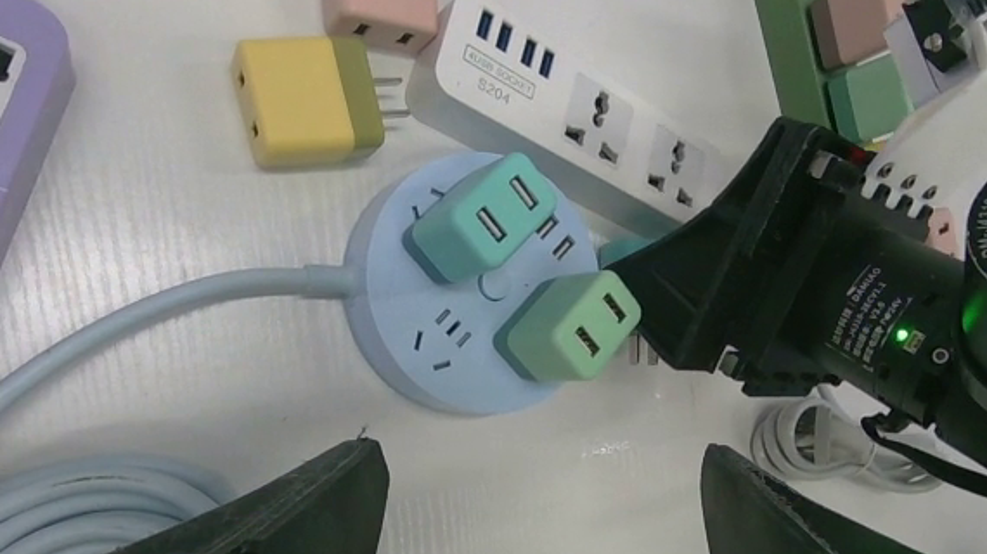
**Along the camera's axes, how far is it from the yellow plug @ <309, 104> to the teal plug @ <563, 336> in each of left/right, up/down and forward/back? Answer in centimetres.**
Right 9.0 cm, down 8.2 cm and forward 0.3 cm

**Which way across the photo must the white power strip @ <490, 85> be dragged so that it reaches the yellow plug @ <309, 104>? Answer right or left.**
Left

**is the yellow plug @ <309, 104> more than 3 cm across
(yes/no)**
Yes

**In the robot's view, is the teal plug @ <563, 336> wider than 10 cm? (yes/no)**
No

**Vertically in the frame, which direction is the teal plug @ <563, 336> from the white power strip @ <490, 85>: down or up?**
Down

